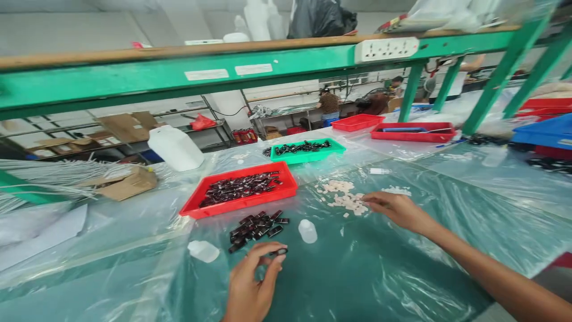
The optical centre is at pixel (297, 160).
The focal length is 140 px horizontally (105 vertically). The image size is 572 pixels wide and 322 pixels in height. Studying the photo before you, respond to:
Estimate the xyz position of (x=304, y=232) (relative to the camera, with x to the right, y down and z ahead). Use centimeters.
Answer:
(1.6, 21.4, 31.3)

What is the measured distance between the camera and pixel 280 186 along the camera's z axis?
0.547m

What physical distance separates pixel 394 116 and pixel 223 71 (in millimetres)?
1297

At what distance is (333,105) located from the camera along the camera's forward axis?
257.6 cm

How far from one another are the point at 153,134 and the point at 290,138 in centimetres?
77.5

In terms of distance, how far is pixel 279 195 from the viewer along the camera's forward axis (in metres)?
0.478

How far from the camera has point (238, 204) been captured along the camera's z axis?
0.466 meters

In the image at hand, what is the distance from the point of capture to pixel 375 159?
63.5 cm

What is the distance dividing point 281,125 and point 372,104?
2.705 m

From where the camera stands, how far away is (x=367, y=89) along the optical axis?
3137 millimetres

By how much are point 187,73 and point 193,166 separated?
0.739m

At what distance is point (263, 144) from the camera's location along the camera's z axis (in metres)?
1.045

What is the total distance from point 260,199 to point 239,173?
0.234 meters

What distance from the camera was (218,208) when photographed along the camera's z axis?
45.8 cm

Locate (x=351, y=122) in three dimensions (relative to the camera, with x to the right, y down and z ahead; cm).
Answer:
(44.5, -40.3, 113.6)

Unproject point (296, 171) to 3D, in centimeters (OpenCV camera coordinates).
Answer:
(-0.2, 6.8, 64.1)

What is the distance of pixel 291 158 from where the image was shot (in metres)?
0.712

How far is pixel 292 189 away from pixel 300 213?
10.6 cm
